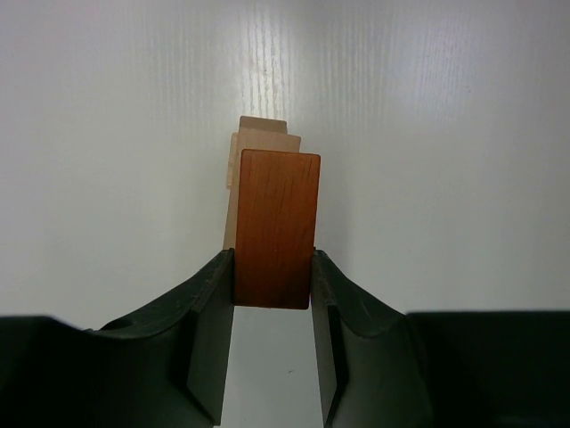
Query: If the image is read out row by row starting from the top, is the tower reached after the reddish block at (x=277, y=227)?
Result: no
Query: Plotting raw top-origin pixel (x, y) centers on a standard y-up chart, which point sits nearer the chart's bottom, the tower or the reddish block at (x=277, y=227)?
Result: the tower
